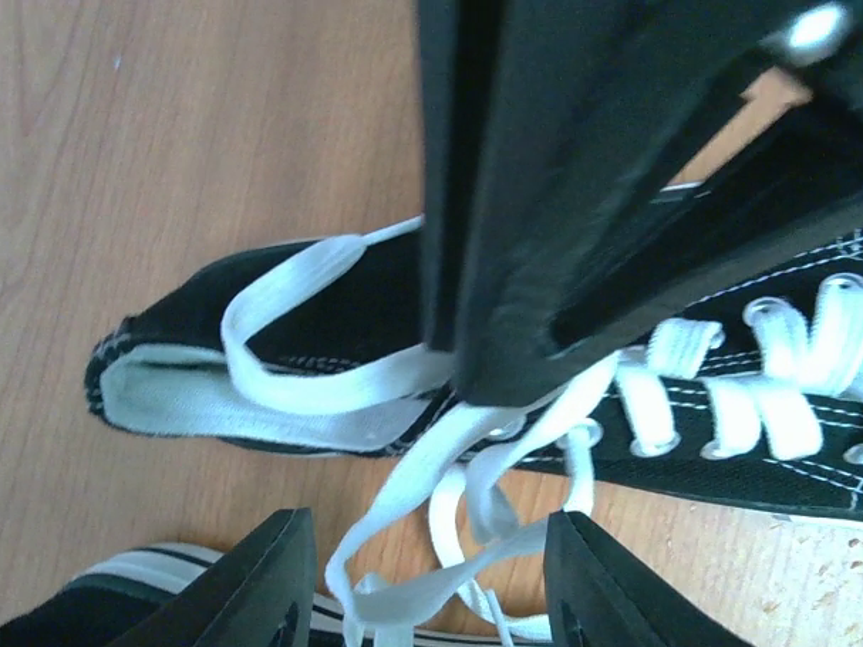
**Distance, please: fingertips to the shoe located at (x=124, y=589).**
4.6in

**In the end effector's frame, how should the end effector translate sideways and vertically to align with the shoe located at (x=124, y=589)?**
3.5in to the left, 2.4in down

